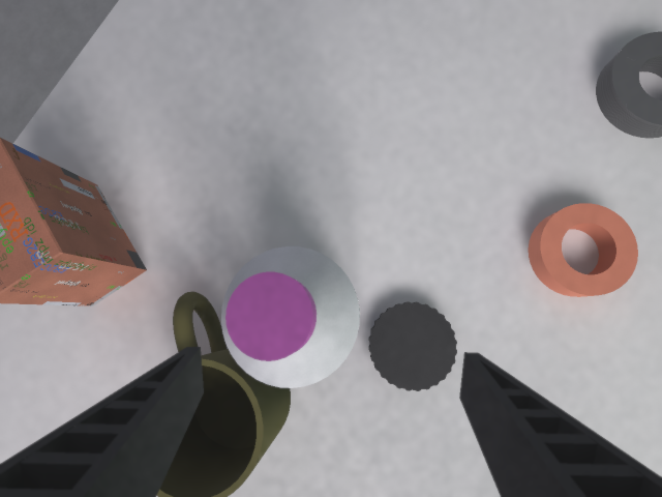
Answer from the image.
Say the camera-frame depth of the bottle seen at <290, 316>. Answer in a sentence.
In camera coordinates, the bottle seen at <290, 316> has a depth of 14.1 cm.
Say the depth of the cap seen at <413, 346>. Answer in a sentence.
In camera coordinates, the cap seen at <413, 346> has a depth of 25.7 cm.
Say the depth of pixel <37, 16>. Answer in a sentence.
In camera coordinates, pixel <37, 16> has a depth of 135.0 cm.
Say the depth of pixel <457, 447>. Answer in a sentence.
In camera coordinates, pixel <457, 447> has a depth of 25.8 cm.
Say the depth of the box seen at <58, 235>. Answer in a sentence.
In camera coordinates, the box seen at <58, 235> has a depth of 21.4 cm.
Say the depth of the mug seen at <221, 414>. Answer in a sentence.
In camera coordinates, the mug seen at <221, 414> has a depth of 26.8 cm.
